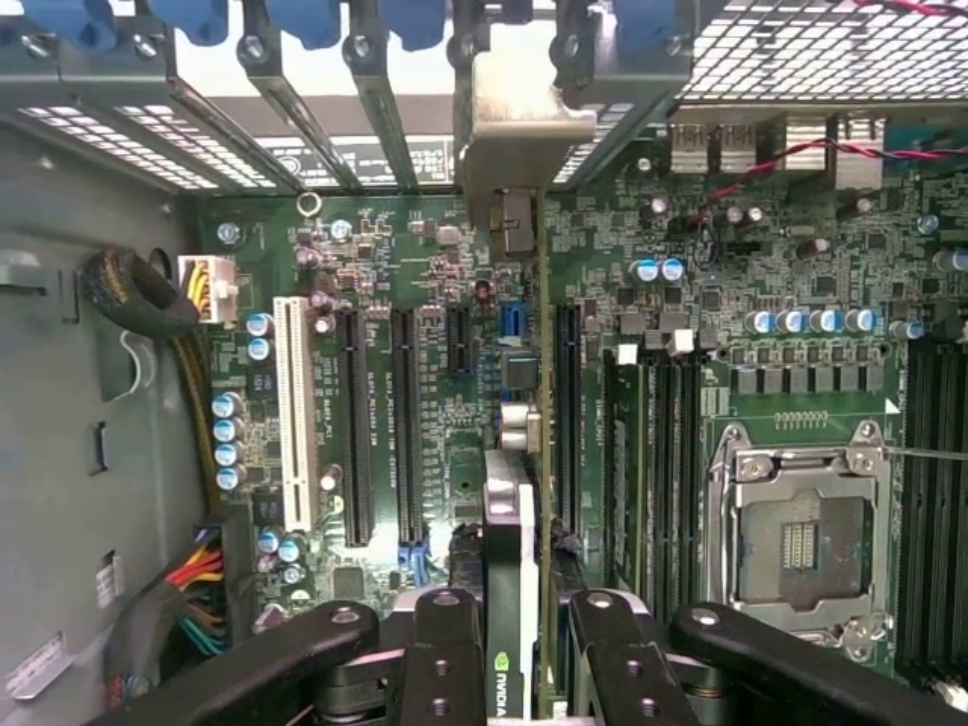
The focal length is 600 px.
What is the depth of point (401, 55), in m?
0.116
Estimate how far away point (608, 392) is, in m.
0.229
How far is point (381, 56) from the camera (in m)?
0.115
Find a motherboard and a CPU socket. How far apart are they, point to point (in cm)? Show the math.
Motherboard: at (731, 348), depth ≈ 23.4 cm
CPU socket: at (797, 515), depth ≈ 23.9 cm
Gap in the image plane ≈ 7.3 cm
Depth gap = 23.9 − 23.4 = 0.5 cm
Total distance = √(gap in the image plane² + depth gap²) = √(7.3² + 0.5²) = 7.3 cm
